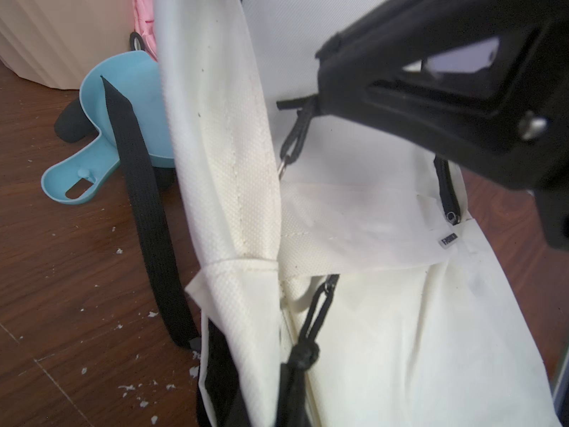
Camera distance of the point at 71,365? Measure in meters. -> 0.157 meters.
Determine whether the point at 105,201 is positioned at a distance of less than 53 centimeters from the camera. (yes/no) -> Yes.
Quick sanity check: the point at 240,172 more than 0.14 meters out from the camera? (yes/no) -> No.
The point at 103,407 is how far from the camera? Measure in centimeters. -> 15.2 centimeters.
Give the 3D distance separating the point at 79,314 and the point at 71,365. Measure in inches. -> 1.3 inches.
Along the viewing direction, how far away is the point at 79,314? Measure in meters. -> 0.173 meters.
